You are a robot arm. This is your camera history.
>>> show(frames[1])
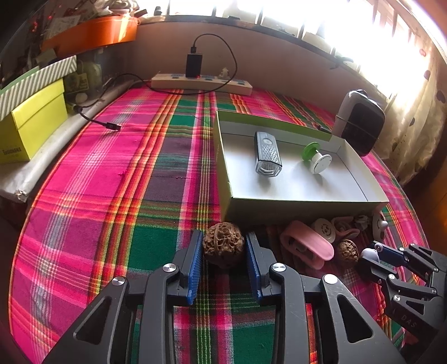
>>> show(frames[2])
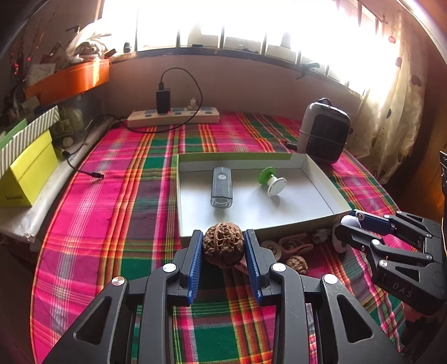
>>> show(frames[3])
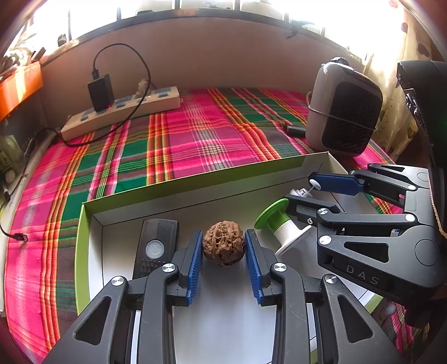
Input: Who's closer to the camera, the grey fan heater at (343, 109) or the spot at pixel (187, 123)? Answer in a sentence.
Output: Of the spot at pixel (187, 123) and the grey fan heater at (343, 109), the one nearer the lens is the grey fan heater at (343, 109).
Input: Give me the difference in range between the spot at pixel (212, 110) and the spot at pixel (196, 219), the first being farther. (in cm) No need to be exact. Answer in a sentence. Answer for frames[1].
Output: The camera's distance to the spot at pixel (212, 110) is greater than its distance to the spot at pixel (196, 219) by 14 centimetres.
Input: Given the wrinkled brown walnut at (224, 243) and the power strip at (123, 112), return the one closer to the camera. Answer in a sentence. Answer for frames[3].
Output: The wrinkled brown walnut at (224, 243) and the power strip at (123, 112) differ in depth, and the closer of them is the wrinkled brown walnut.
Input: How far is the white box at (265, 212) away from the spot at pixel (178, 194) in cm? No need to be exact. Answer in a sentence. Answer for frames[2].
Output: In the real scene, the white box at (265, 212) and the spot at pixel (178, 194) are separated by 12 centimetres, point to point.
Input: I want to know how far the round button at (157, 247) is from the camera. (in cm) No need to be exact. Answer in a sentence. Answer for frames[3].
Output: The distance from the camera to the round button at (157, 247) is 10 centimetres.
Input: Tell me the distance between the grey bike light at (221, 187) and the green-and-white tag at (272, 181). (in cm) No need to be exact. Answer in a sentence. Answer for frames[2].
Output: Between the grey bike light at (221, 187) and the green-and-white tag at (272, 181), the distance is 8 centimetres.
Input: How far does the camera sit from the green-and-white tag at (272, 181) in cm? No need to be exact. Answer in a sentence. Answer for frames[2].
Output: The camera is separated from the green-and-white tag at (272, 181) by 24 centimetres.
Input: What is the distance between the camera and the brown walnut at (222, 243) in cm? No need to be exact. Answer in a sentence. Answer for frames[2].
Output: The camera is separated from the brown walnut at (222, 243) by 10 centimetres.
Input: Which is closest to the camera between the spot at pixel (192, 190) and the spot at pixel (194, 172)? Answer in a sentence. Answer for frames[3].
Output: The spot at pixel (192, 190) and the spot at pixel (194, 172) differ in depth, and the closer of them is the spot at pixel (192, 190).
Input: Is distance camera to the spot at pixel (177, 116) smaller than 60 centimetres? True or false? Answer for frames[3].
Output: true
